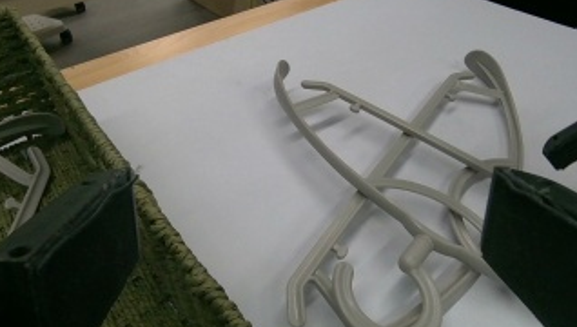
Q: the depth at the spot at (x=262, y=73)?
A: The spot at (x=262, y=73) sits about 44 centimetres away.
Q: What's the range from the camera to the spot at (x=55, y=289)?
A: About 6 centimetres.
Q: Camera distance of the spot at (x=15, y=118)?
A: I'd estimate 30 centimetres.
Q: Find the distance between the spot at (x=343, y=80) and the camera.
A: I'd estimate 44 centimetres.
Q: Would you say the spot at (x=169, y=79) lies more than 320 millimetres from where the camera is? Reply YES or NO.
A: YES
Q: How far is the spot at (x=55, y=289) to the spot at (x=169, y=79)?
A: Best guess: 40 centimetres.
